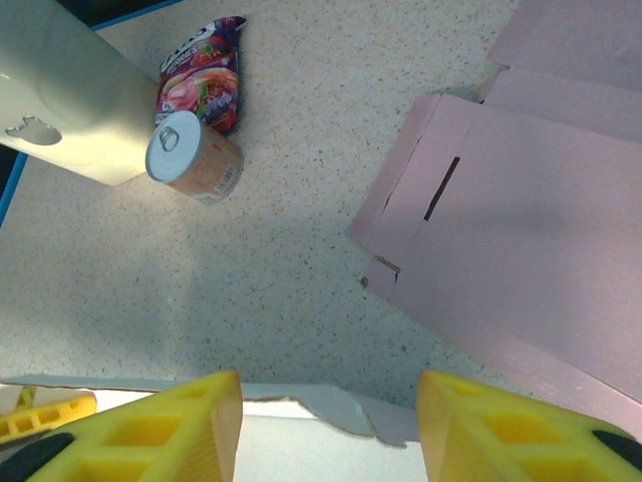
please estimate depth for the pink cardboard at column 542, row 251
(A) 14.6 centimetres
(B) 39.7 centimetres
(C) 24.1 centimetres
C
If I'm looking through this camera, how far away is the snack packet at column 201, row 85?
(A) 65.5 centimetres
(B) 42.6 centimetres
B
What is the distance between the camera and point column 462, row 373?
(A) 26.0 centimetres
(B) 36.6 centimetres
A
